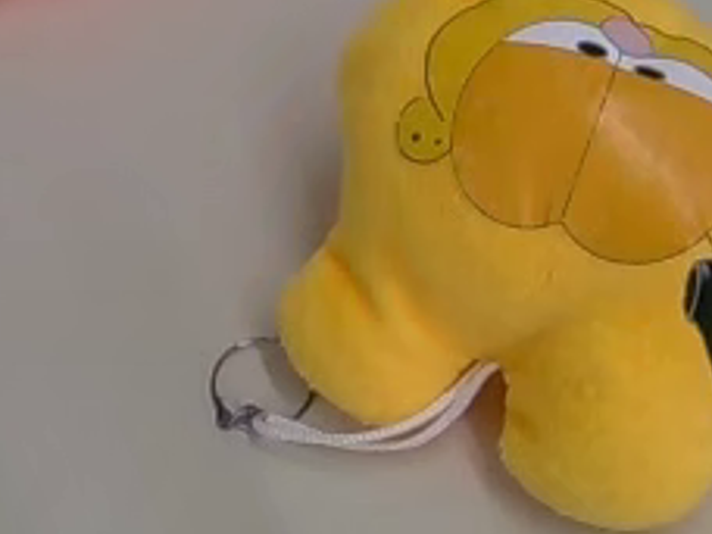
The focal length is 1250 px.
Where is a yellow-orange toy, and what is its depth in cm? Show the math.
Position in the image: (563, 142)
Endpoints: (502, 445), (693, 23)
Size in pixels = sqrt((693 - 502)^2 + (445 - 23)^2) = 463 px
True size: about 7.8 cm
Depth = focal length * true size / size in pixels = 1250 * 7.8 / 463 = 21.1 cm
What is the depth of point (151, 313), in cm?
24.4
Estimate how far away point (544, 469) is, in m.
0.199
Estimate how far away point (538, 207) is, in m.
0.194
